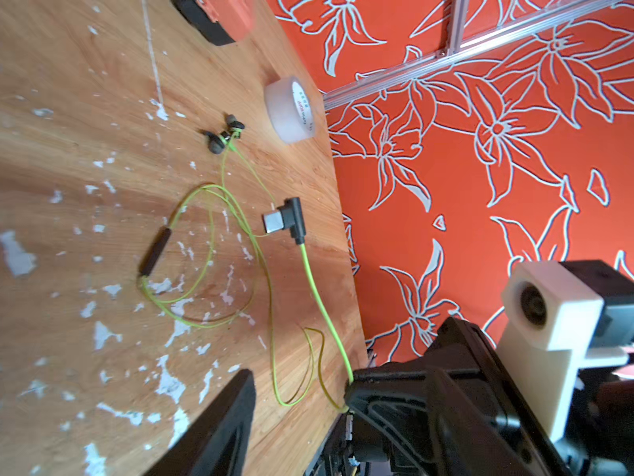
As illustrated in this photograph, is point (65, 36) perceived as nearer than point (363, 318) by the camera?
Yes

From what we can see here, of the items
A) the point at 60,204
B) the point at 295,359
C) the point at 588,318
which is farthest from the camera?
the point at 295,359

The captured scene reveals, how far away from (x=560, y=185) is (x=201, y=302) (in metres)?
0.84

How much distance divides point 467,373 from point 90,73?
304 mm

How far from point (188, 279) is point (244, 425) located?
5.71 inches

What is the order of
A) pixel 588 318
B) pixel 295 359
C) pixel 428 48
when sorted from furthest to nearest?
pixel 428 48 → pixel 295 359 → pixel 588 318

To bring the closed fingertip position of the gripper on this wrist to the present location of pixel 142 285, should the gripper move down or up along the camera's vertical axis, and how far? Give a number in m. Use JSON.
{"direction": "up", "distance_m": 0.020}

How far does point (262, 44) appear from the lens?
0.44 m

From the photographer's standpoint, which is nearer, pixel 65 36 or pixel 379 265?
pixel 65 36

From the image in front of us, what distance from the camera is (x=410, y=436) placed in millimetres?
166

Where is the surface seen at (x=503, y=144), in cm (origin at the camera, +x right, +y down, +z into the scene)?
(50.6, -23.8, 67.9)

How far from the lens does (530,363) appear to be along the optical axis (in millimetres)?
150

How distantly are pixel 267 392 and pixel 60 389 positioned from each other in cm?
17.6

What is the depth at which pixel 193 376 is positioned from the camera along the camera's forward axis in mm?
203

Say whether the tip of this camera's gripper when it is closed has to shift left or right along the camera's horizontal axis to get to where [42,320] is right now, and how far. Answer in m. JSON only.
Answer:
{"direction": "left", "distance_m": 0.135}

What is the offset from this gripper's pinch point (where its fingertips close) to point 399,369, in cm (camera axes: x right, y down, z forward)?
(4.7, 3.2, 7.6)

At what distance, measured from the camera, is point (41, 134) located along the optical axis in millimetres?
148

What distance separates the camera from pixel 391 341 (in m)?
0.74

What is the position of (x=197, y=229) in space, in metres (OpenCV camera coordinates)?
(-0.100, -0.007, 0.232)

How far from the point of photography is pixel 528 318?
0.14 metres

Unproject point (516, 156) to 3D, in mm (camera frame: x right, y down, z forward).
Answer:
(533, -204, 666)

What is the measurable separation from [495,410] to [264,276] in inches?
9.32

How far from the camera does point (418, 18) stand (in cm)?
63.5

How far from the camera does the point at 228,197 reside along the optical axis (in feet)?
0.92

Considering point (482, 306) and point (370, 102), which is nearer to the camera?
point (482, 306)

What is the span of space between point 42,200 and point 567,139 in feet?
3.10

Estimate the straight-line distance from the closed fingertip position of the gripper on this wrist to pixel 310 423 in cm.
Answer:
30.1
